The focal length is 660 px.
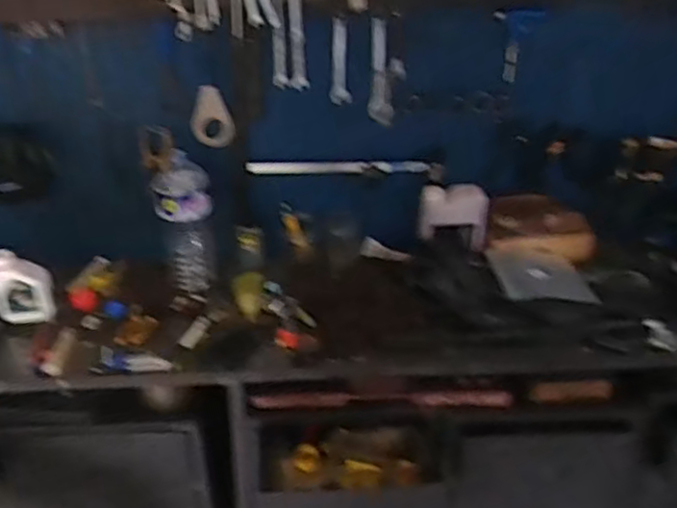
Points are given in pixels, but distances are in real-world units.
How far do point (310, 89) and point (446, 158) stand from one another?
319 mm

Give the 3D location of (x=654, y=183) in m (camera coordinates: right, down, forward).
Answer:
(0.631, -0.143, 1.357)

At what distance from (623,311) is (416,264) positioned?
0.421 meters

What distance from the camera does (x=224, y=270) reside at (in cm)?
143.4

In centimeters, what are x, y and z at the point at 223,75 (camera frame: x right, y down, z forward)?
(-22.7, -35.3, 128.4)

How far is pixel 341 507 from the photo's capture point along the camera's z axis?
4.047ft

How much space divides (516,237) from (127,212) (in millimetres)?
858

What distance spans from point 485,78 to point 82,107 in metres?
0.821

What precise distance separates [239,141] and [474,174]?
0.510m

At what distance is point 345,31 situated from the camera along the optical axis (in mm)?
1254

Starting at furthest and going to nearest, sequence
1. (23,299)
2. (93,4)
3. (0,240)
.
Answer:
(0,240) > (23,299) > (93,4)

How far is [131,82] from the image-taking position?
129.0cm

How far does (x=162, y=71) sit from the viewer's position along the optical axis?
126.1 cm

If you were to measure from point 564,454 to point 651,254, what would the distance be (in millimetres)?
466

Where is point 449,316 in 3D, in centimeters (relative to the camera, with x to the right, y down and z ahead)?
(20.4, 11.3, 123.8)

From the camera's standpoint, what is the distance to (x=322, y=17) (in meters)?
1.237

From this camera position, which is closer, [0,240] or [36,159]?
[36,159]

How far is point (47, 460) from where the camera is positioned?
124.9 centimetres

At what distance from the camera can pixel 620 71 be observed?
53.95 inches

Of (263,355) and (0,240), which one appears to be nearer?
(263,355)

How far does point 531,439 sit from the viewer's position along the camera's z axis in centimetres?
132.2

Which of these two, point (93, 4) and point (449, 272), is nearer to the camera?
point (93, 4)

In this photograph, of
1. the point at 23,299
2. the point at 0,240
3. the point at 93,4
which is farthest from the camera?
the point at 0,240
